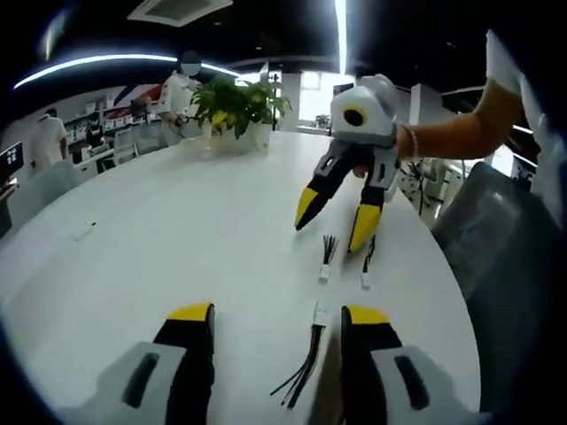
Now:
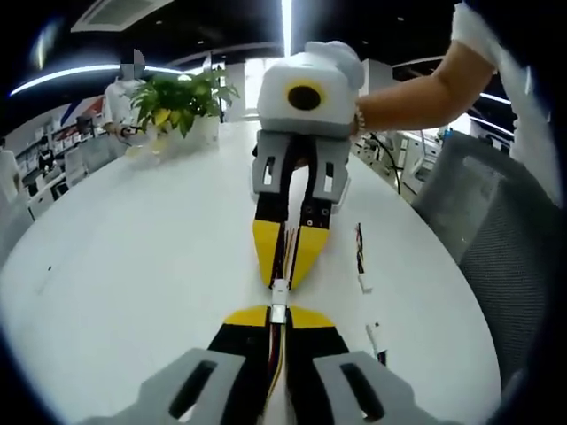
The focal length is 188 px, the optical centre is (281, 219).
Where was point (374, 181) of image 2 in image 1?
[403, 206]
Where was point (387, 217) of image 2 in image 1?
[405, 235]
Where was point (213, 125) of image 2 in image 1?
[266, 132]
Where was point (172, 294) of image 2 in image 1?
[208, 258]
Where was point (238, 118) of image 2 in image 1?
[290, 128]
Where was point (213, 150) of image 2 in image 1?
[263, 155]
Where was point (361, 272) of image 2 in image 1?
[365, 272]
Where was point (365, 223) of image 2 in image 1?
[382, 237]
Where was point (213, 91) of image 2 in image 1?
[268, 100]
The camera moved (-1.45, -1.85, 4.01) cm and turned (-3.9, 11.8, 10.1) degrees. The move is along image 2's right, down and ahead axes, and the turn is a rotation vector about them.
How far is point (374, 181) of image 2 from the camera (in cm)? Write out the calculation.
In image 1: (403, 206)
Lens distortion: too large to triangulate
Depth ≈ 35.1 cm
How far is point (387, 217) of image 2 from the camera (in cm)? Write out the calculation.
In image 1: (405, 235)
Lens distortion: too large to triangulate
Depth ≈ 24.0 cm
